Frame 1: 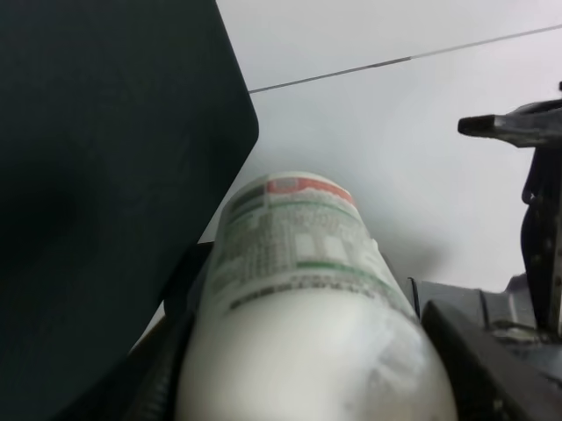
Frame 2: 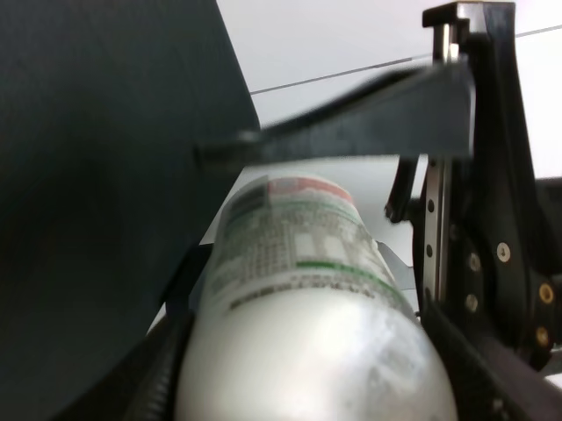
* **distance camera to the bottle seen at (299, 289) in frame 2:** 4 inches
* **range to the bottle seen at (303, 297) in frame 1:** 4 inches
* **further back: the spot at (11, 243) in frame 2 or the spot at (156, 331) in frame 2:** the spot at (11, 243) in frame 2
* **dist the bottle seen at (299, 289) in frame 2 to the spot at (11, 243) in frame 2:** 10 inches
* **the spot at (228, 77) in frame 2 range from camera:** 20 inches
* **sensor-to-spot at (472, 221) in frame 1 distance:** 23 inches
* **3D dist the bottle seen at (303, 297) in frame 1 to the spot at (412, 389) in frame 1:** 1 inch
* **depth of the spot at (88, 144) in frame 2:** 14 inches
